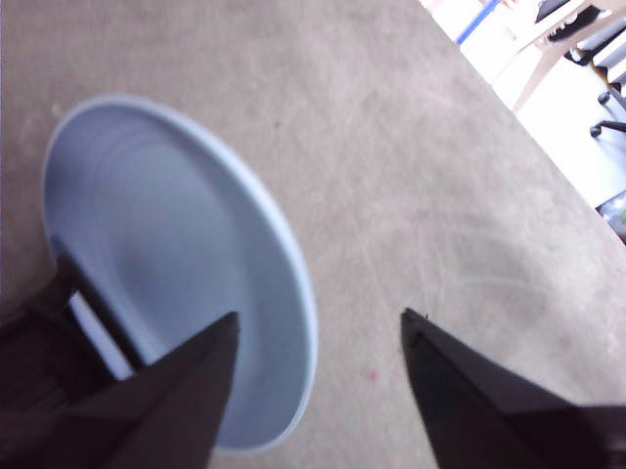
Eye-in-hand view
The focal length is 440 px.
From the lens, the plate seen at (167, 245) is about 0.253 m away.
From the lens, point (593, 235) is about 0.626 m away.
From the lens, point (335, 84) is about 0.523 m away.
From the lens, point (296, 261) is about 0.214 m away.
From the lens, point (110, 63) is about 0.405 m away.
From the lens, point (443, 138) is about 0.570 m away.
